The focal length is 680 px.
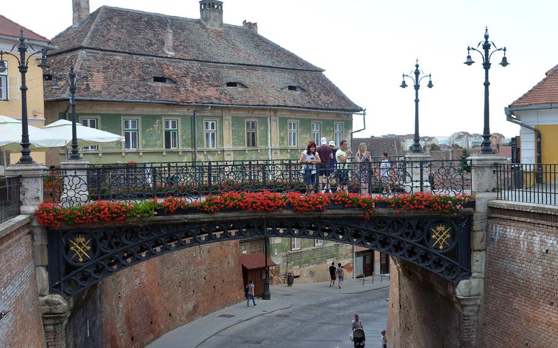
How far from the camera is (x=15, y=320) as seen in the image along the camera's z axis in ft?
44.4

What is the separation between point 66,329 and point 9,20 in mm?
14404

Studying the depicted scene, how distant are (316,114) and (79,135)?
2247 centimetres

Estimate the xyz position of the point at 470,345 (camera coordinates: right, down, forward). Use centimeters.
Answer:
(476, 428, 1703)

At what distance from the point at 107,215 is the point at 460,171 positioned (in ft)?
27.7

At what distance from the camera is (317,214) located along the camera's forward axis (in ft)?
54.3

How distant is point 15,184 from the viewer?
1520 cm

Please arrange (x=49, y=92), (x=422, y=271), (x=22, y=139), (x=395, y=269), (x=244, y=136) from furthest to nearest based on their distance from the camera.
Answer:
(x=244, y=136) → (x=49, y=92) → (x=395, y=269) → (x=422, y=271) → (x=22, y=139)

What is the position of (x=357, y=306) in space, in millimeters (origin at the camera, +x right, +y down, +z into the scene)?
(4242, 7114, 36875)

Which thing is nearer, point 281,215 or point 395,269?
point 281,215

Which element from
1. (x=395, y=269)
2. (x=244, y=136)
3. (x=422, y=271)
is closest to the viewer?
(x=422, y=271)

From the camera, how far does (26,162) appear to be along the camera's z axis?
1579 centimetres

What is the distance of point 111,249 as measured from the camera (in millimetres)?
16219

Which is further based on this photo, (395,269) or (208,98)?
(208,98)

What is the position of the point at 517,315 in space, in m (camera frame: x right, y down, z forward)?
(5.28, 3.14, 15.15)

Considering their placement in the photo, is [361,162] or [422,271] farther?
[422,271]

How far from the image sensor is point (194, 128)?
116 ft

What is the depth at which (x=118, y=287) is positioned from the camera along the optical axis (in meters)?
23.9

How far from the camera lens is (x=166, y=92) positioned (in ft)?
112

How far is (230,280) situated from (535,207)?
22826 millimetres

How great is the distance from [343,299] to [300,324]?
6.66 m

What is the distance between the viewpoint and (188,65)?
37000 mm

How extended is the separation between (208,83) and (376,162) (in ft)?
70.8
